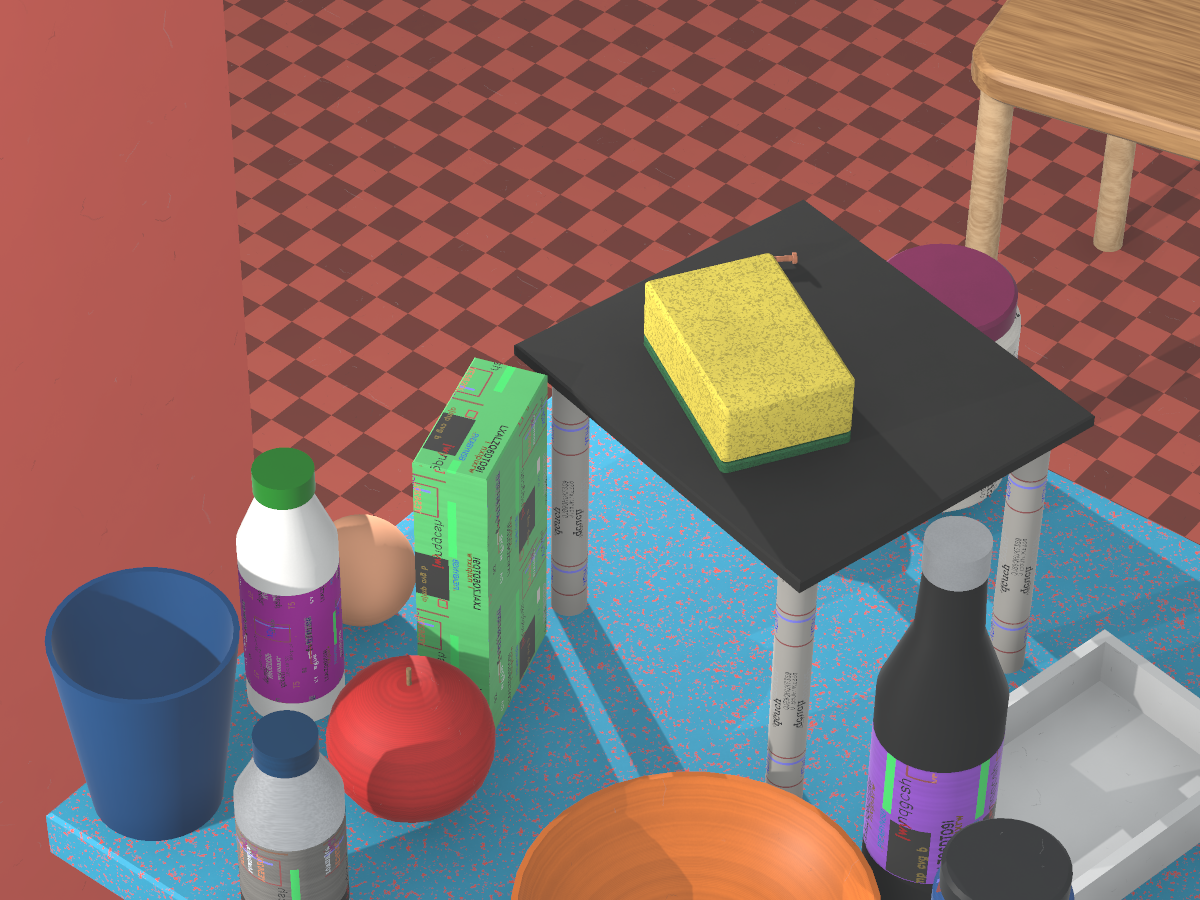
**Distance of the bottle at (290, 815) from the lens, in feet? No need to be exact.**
5 feet

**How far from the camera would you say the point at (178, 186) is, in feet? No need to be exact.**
8 feet

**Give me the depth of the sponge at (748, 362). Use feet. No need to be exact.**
6 feet

